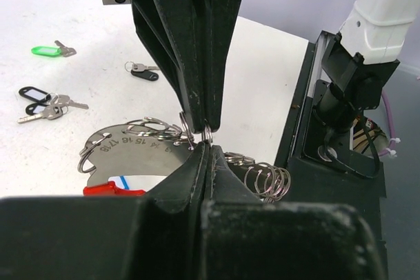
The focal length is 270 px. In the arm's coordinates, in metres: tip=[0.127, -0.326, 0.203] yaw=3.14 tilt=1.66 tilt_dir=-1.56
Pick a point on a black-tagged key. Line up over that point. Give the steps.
Black-tagged key: pixel (144, 74)
Spot straight below the gripper: (184, 258)
Offset right in the picture ≈ -0.098 m
Offset up in the picture ≈ 0.280 m
Picture right, in the arm's axes = (cos(yaw), sin(yaw)) = (cos(3.14), sin(3.14)) = (-1.000, 0.002)
Picture up, in the arm's axes = (-sin(yaw), cos(yaw)) = (-0.002, -1.000)
Move = offset right × picture right + offset up × picture up = -0.098 × (-1.000, 0.002) + 0.280 × (-0.002, -1.000) = (0.097, -0.280) m
Target = tip + move = (0.127, -0.326) + (0.097, -0.280) = (0.224, -0.606) m
Length of the move = √(0.097² + (-0.280)²) = 0.296 m
Lined up already (within 0.02 m)? 0.296 ≥ 0.02, so no
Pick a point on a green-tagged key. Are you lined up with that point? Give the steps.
Green-tagged key: pixel (45, 50)
Spot straight below the gripper: (184, 258)
Offset right in the picture ≈ -0.268 m
Offset up in the picture ≈ 0.307 m
Picture right, in the arm's axes = (cos(yaw), sin(yaw)) = (cos(3.14), sin(3.14)) = (-1.000, 0.002)
Picture up, in the arm's axes = (-sin(yaw), cos(yaw)) = (-0.002, -1.000)
Move = offset right × picture right + offset up × picture up = -0.268 × (-1.000, 0.002) + 0.307 × (-0.002, -1.000) = (0.267, -0.308) m
Target = tip + move = (0.127, -0.326) + (0.267, -0.308) = (0.394, -0.634) m
Length of the move = √(0.267² + (-0.308)²) = 0.408 m
Lined up (within 0.02 m)? 0.408 ≥ 0.02, so no
